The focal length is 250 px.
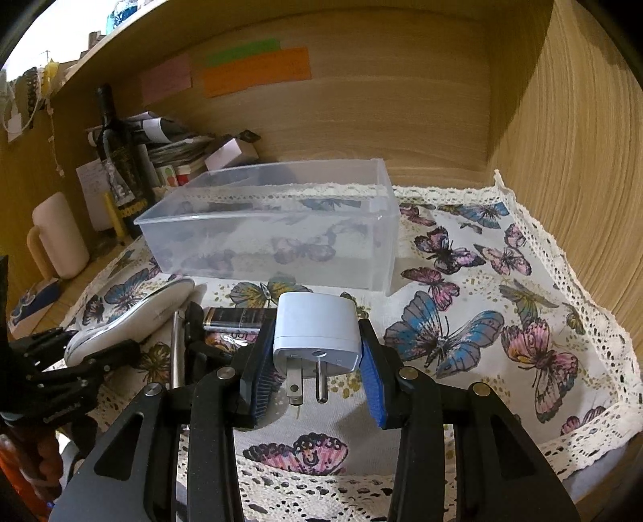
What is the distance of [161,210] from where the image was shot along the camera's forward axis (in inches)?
9.64

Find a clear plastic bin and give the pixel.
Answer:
(273, 229)

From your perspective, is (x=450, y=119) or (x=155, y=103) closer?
(x=450, y=119)

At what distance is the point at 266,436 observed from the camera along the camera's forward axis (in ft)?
0.39

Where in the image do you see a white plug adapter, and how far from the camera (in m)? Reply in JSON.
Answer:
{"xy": [317, 329], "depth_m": 0.098}

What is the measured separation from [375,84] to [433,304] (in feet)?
1.17

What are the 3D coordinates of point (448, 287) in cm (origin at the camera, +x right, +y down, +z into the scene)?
(12.0, 1.9, 20.1)

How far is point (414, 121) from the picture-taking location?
1.131 ft

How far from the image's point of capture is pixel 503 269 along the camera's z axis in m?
0.21

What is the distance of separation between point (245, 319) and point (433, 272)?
0.571ft

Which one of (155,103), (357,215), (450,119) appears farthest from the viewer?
(155,103)

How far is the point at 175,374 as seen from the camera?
0.443 feet

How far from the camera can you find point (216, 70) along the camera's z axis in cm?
33.0

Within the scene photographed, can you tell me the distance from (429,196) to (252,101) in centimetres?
34.8

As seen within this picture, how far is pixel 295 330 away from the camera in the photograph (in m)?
0.10

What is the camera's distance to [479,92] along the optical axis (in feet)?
0.90

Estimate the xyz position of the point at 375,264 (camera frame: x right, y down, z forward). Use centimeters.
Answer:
(4.7, -0.1, 19.2)

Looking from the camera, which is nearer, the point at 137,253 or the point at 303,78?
the point at 137,253

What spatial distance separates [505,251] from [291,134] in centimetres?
38.6
